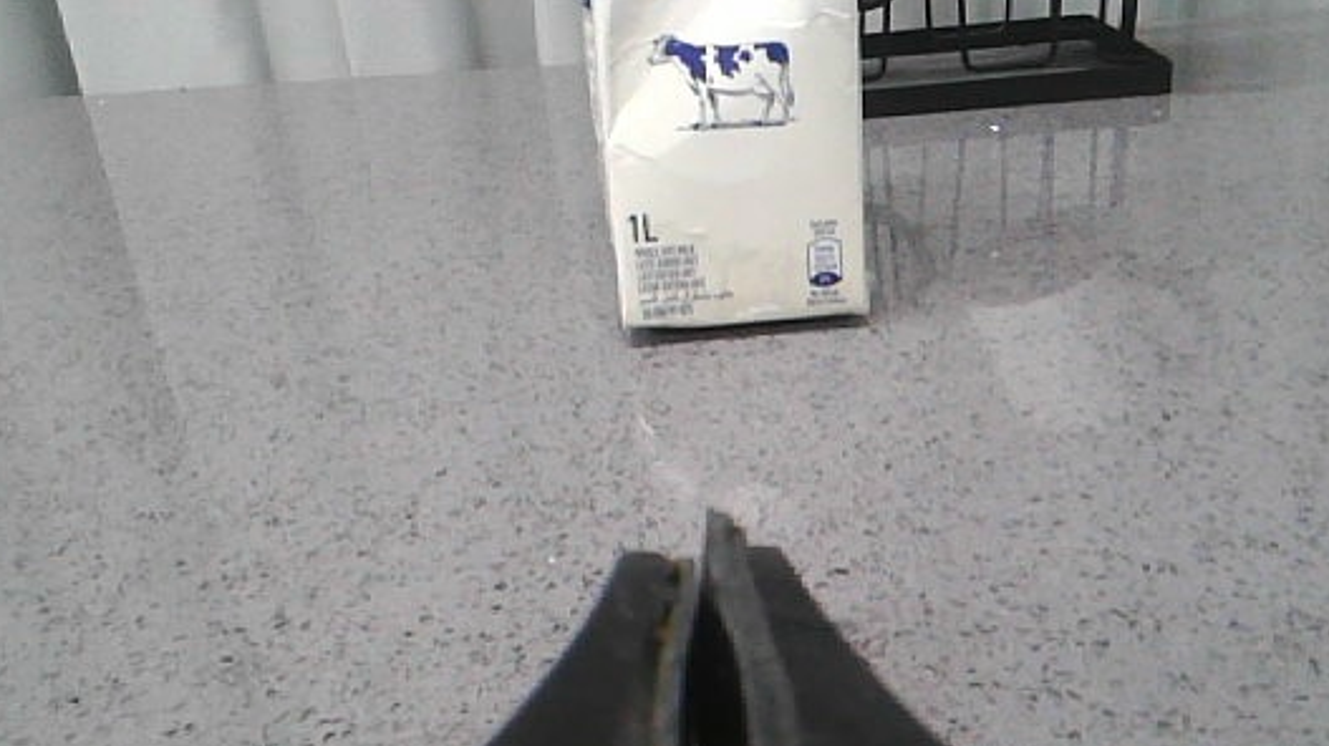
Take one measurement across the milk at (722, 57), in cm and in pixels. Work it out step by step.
Real size: about 7.3 cm
Endpoints: (588, 63), (855, 52)
Size in the image = sqrt((855 - 588)^2 + (63 - 52)^2) = 267 px
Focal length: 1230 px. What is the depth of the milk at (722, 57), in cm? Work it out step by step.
Distance = focal length * real size / size in the image = 1230 * 7.3 / 267 = 33.6 cm
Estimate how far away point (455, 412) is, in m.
0.344
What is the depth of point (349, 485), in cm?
31.2
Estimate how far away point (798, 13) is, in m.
0.330
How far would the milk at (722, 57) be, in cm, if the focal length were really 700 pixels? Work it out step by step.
Distance = focal length * real size / size in the image = 700 * 7.3 / 267 = 19.1 cm
